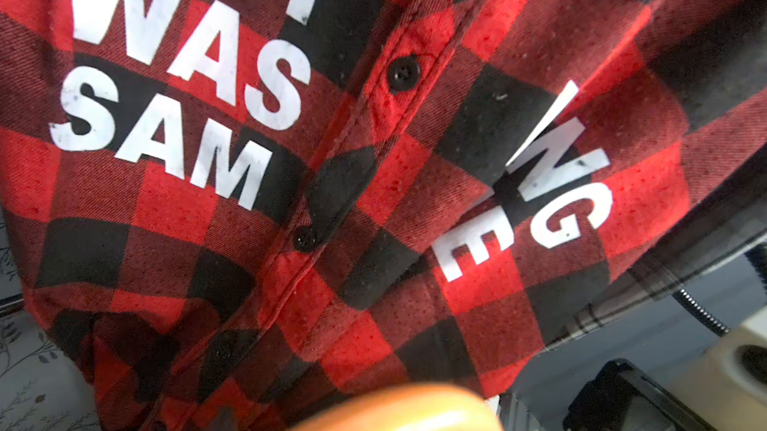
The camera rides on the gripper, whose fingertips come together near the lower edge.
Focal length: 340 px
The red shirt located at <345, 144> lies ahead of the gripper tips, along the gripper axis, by 9.2 cm.
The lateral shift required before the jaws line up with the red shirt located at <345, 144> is 0.4 cm right.
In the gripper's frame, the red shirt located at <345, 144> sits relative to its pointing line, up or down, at 4.9 cm up.
